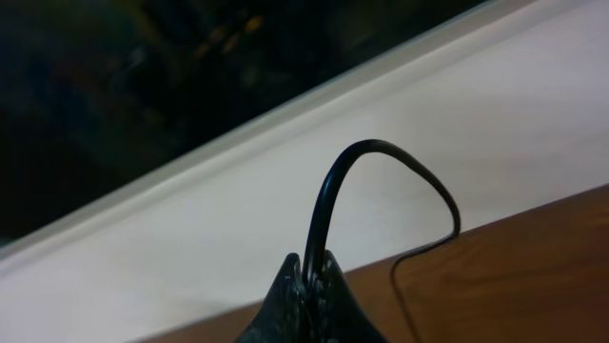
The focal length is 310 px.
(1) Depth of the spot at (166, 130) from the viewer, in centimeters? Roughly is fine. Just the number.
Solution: 83
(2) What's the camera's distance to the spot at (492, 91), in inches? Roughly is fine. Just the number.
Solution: 16
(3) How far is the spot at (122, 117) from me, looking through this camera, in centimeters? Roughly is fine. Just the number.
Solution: 88
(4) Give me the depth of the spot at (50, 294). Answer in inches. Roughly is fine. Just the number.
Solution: 24
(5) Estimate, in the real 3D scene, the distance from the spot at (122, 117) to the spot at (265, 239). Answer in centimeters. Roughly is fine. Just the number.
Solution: 62
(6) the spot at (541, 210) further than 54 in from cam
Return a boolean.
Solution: False
